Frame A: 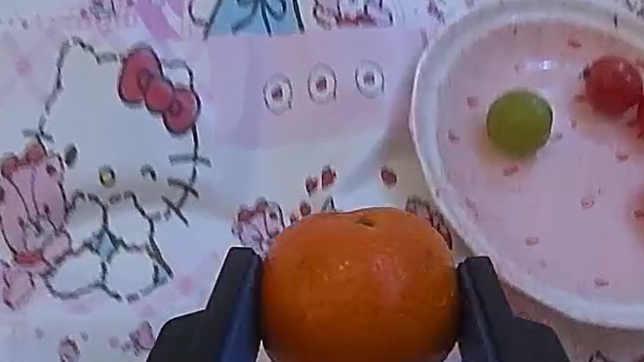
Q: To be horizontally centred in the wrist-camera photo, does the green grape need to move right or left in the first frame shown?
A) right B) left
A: B)
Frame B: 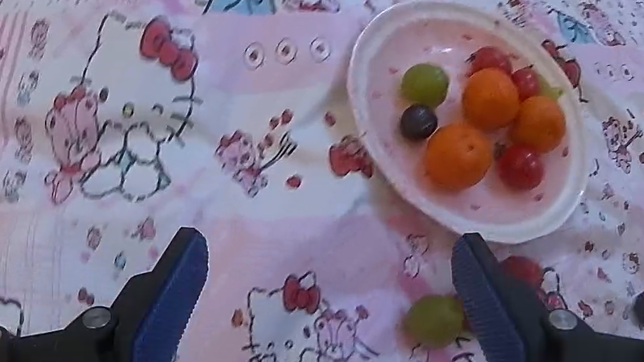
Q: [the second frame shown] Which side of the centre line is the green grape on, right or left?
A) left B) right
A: B)
